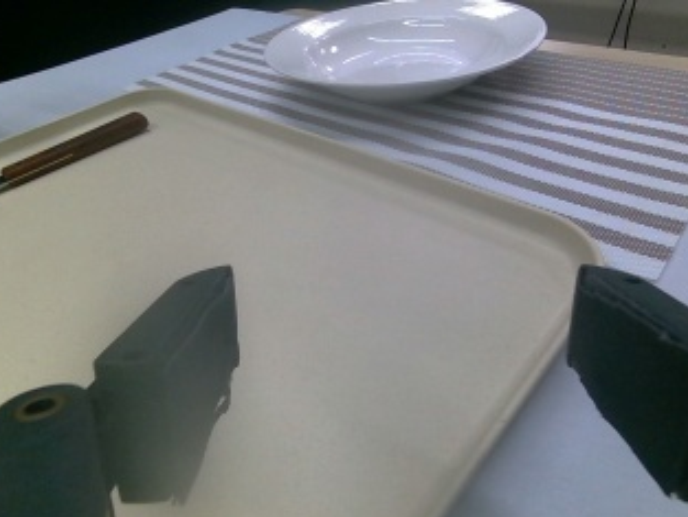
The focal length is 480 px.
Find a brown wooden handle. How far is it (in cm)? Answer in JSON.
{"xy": [128, 126], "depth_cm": 34.0}
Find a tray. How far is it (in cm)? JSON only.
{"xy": [405, 273], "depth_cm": 20.5}
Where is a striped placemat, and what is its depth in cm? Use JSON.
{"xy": [590, 137], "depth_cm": 28.5}
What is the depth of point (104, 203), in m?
0.28
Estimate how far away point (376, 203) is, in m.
0.25
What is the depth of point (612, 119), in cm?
30.0
